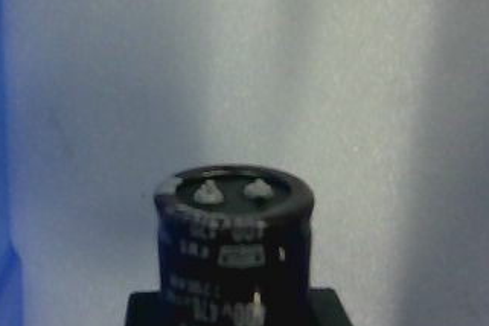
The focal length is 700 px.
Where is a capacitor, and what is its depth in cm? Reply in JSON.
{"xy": [233, 221], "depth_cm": 12.4}
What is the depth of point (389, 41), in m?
0.172
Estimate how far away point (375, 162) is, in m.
0.180
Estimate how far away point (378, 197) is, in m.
0.182
